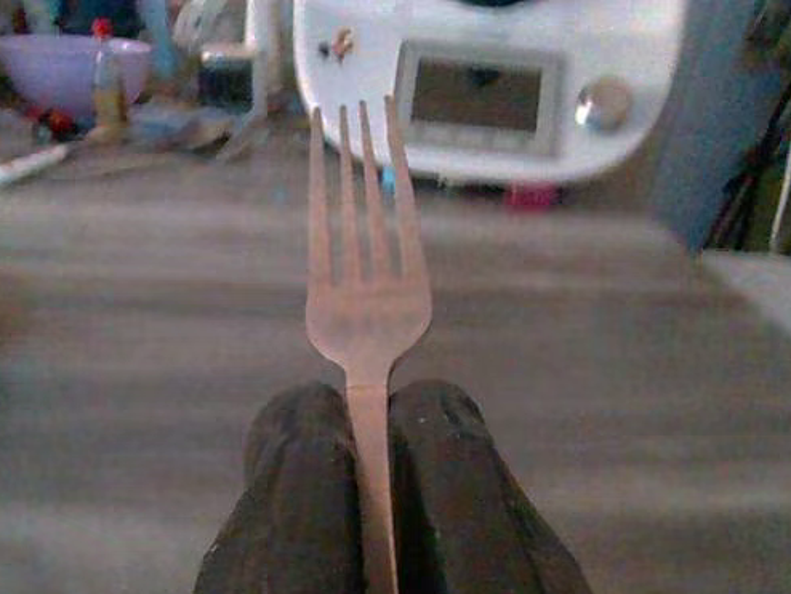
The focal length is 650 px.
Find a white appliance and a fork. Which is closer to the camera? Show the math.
White appliance: at (527, 92), depth ≈ 46.0 cm
Fork: at (367, 316), depth ≈ 11.9 cm
Comparison: 11.9 < 46.0
Answer: fork
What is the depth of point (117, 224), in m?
0.393
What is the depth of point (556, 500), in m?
0.198
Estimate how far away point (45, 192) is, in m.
0.441
